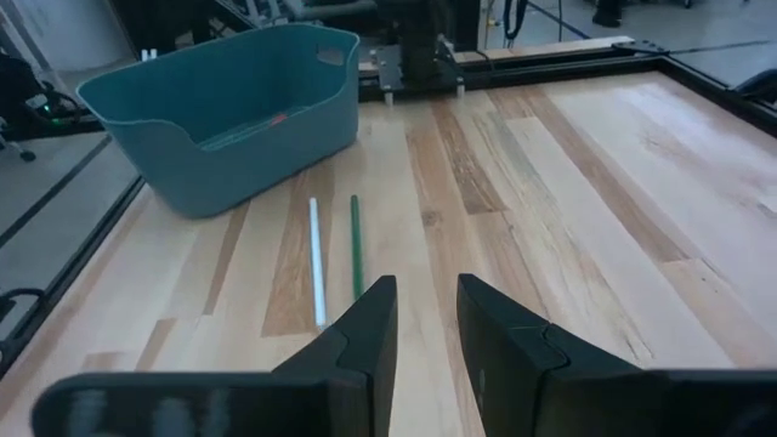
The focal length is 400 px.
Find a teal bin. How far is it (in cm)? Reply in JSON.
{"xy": [222, 114], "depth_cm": 52.7}
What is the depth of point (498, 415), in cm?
7.7
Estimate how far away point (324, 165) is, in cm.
47.1
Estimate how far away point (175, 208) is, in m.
0.397
